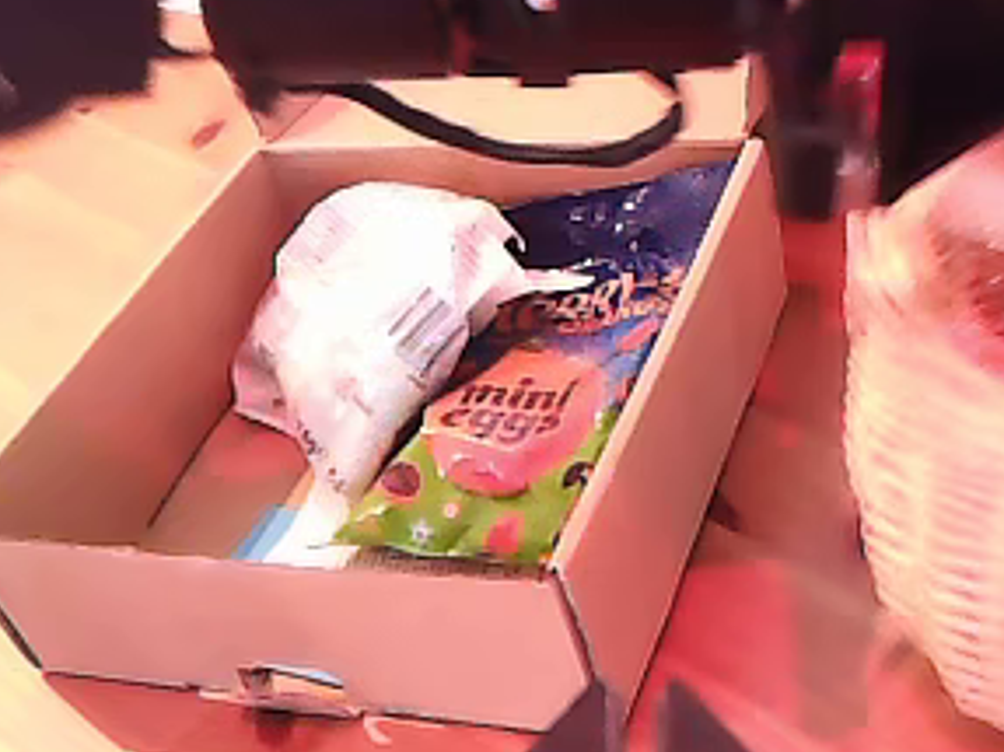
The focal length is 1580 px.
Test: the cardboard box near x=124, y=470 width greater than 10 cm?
Yep
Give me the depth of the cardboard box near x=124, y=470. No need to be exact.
52 cm
